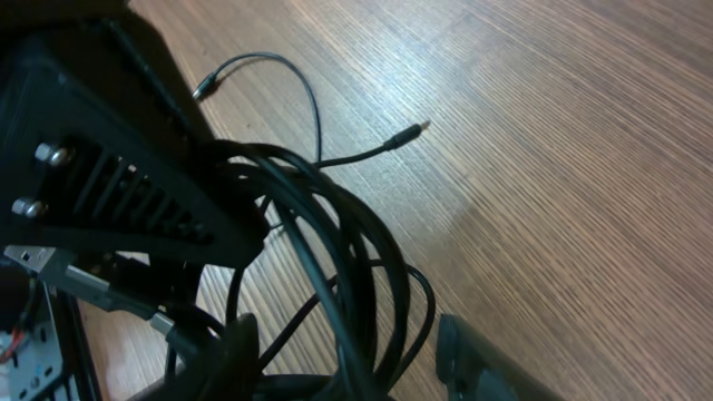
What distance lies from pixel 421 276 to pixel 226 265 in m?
0.153

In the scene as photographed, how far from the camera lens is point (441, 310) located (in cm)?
23.4

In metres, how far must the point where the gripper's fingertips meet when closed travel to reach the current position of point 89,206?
0.081

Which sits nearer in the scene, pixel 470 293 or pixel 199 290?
pixel 470 293

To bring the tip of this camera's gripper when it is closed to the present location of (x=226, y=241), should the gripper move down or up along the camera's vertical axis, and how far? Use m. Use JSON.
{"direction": "up", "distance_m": 0.022}

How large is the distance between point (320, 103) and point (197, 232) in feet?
0.725

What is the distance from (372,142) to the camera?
0.933 feet

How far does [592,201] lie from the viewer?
0.219 meters

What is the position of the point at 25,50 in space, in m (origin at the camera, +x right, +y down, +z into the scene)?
(-0.068, -0.031, 0.074)

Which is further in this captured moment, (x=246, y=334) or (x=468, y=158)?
(x=468, y=158)

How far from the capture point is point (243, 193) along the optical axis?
11.7 cm

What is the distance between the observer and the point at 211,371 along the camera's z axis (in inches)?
2.51

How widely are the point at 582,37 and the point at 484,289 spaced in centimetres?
18.5

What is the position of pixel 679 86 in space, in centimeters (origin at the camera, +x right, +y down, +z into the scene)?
(19.8, -6.9, 21.8)

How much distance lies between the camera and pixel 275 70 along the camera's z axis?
1.122 ft

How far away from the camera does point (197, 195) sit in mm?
102

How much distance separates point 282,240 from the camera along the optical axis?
0.956 feet

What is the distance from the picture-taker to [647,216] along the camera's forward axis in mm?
206

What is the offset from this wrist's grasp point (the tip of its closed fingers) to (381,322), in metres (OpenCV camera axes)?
(0.020, 0.049, 0.151)

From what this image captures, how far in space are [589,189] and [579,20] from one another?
0.405ft

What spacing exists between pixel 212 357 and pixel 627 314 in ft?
0.734

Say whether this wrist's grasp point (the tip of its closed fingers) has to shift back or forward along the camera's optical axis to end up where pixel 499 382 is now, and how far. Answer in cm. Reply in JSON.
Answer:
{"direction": "back", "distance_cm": 3.4}

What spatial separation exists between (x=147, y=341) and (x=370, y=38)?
1.079ft

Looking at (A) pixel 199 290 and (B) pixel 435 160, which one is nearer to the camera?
(B) pixel 435 160

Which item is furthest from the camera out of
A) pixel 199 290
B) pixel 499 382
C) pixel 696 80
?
pixel 199 290

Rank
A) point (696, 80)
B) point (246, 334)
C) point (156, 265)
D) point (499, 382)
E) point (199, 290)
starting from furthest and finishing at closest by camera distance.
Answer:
1. point (199, 290)
2. point (696, 80)
3. point (156, 265)
4. point (246, 334)
5. point (499, 382)

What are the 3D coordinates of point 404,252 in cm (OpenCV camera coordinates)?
(3.6, 3.7, 25.2)
